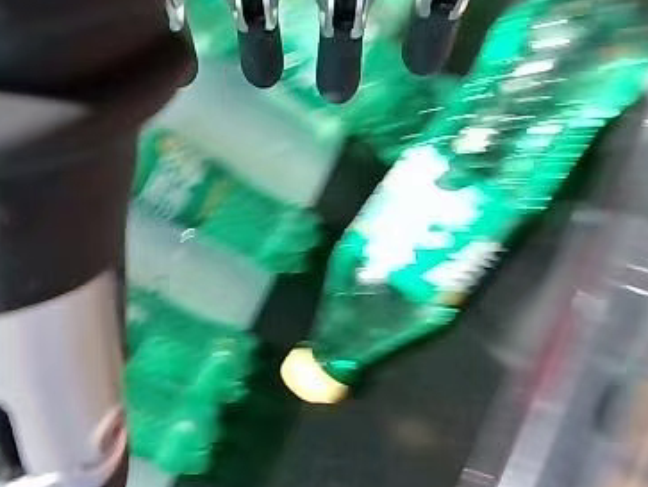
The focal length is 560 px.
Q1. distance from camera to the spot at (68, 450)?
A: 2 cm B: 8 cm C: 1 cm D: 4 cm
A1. B

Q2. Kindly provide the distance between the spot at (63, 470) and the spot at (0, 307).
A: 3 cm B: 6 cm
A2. A

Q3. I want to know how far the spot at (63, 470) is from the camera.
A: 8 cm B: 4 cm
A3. A

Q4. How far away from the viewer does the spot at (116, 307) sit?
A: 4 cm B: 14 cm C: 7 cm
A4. C

